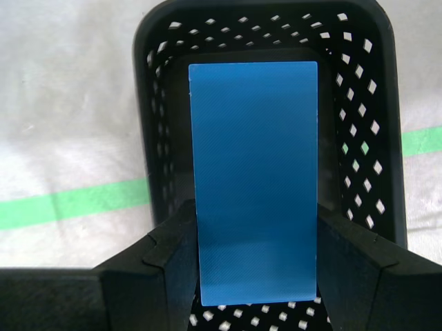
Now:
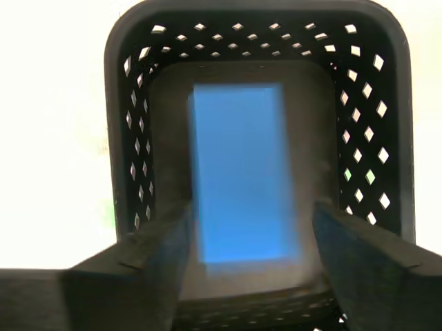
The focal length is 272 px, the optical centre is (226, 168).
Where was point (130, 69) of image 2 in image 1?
[152, 61]
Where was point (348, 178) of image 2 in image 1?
[345, 152]
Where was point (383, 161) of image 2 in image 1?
[375, 133]
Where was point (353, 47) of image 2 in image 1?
[345, 34]
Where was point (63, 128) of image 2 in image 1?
[90, 118]
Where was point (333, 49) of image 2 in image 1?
[327, 36]
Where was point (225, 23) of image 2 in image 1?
[231, 17]
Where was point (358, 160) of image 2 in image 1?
[353, 134]
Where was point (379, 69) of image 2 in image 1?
[368, 51]
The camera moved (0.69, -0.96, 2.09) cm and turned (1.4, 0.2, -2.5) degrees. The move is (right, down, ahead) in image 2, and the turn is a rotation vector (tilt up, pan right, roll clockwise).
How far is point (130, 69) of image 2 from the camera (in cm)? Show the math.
Match in image 1: (152, 61)
Lens distortion: small
Without the rotation = (152, 61) rotated by (-1.4, -0.2, 2.5) degrees = (156, 65)
Parallax in x = 156 - 130 = 26 px
Pixels from centre = 156 - 226 = -70 px
Depth = (focal length * move right - pixels from centre * move ahead) / parallax = (272 * 0.69 - (-70) * 2.09) / 26 = (187.68 - (-146.3)) / 26 = 333.98 / 26 = 12.8 cm
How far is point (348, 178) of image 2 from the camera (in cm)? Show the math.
Match in image 1: (345, 152)
Lens distortion: small
Without the rotation = (345, 152) rotated by (-1.4, -0.2, 2.5) degrees = (344, 164)
Parallax in y = 164 - 178 = -14 px
Pixels from centre = 164 - 168 = -4 px
Depth = (focal length * move down - pixels from centre * move ahead) / parallax = (272 * (-0.96) - (-4) * 2.09) / (-14) = (-261.12 - (-8.36)) / (-14) = -252.76 / (-14) = 18.1 cm
